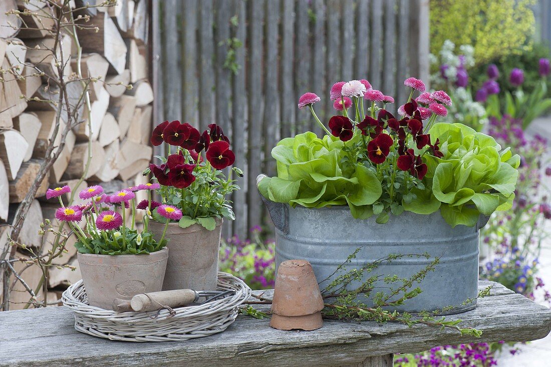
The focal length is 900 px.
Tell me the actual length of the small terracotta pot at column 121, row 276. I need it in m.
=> 0.12 meters
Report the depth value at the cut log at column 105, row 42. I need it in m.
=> 2.14 meters
